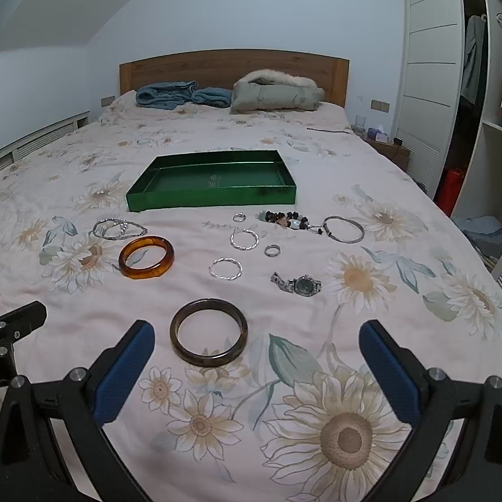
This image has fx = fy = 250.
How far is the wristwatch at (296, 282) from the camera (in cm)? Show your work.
Physical size: about 5.8 cm
Endpoints: (271, 276), (320, 289)
Size in pixels = sqrt((320 - 271)^2 + (289 - 276)^2) = 51 px
Distance = focal length * physical size / size in pixels = 250 * 5.8 / 51 = 28.4 cm
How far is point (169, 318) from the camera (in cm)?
23.4
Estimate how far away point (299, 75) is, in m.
1.493
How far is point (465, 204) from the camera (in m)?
1.053
